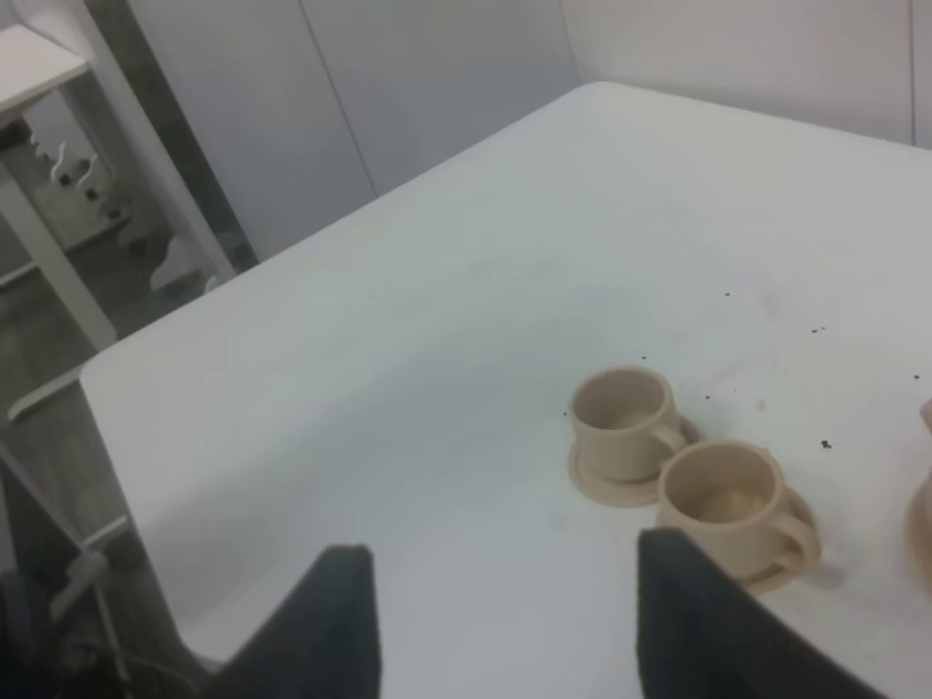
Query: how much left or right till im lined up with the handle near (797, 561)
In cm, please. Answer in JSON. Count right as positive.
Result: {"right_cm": 14.8}
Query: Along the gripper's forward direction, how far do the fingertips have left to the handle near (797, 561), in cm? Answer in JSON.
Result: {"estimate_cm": 22.3}
